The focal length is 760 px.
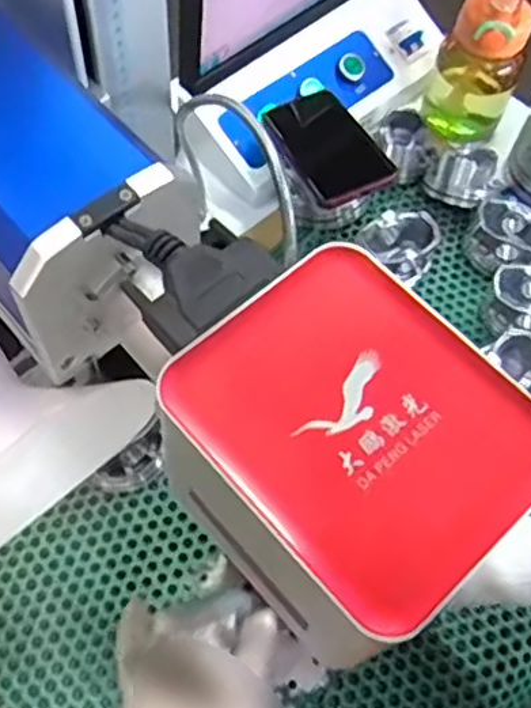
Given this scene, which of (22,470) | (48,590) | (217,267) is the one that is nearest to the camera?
(217,267)

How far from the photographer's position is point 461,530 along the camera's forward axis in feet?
0.83

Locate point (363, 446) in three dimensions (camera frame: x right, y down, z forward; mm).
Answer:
(33, 31, 263)

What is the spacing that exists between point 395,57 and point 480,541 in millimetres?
734

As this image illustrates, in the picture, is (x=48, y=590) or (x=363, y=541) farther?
(x=48, y=590)

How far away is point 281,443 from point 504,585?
27.4cm

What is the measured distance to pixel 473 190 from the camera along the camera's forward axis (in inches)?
29.69

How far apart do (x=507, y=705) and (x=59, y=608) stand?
0.34 meters

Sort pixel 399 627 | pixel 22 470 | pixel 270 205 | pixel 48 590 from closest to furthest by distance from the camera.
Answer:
pixel 399 627, pixel 22 470, pixel 48 590, pixel 270 205

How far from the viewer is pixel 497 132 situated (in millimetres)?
885

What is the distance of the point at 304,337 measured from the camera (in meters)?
0.28

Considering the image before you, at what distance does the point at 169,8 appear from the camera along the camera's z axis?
464mm

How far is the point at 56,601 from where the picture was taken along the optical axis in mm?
582

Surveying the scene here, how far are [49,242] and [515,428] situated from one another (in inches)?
7.62

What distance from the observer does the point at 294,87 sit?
0.81 metres

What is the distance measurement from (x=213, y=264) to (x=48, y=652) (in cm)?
39.1

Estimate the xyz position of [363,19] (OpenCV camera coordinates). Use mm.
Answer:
(115, -394, 884)

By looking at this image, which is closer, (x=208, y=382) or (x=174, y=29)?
(x=208, y=382)

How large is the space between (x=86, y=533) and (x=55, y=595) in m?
0.05

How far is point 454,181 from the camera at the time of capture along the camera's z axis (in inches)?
29.45

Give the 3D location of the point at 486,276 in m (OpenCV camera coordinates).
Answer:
(0.214, -0.076, 0.746)

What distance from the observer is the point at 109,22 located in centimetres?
43.6

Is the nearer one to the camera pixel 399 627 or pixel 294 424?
pixel 399 627
